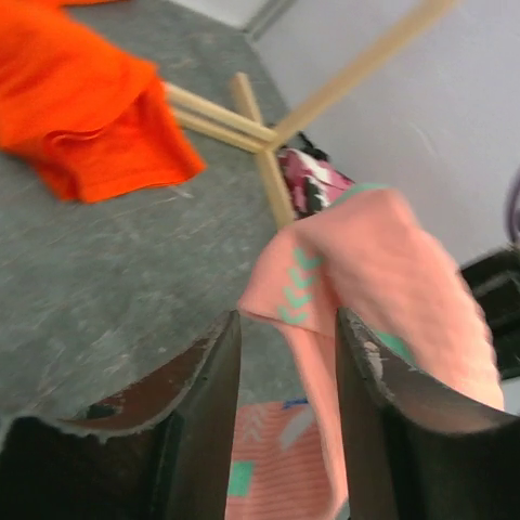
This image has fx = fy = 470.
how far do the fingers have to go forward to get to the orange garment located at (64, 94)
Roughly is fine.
0.28 m.
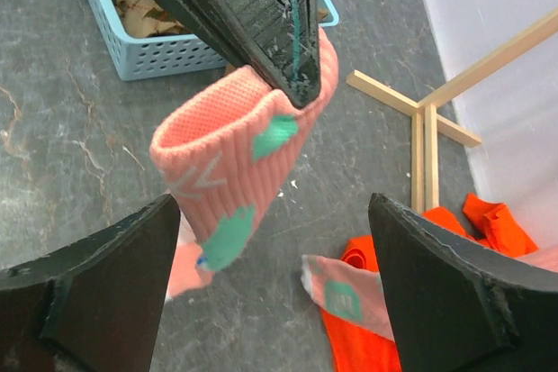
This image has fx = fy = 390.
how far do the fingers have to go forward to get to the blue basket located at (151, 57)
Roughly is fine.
0.26 m.
